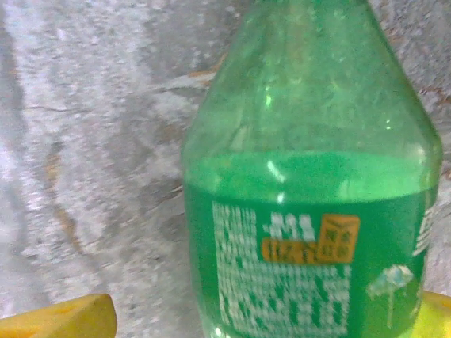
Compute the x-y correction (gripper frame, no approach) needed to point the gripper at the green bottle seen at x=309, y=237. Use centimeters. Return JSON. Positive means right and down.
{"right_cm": 1, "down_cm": -4}
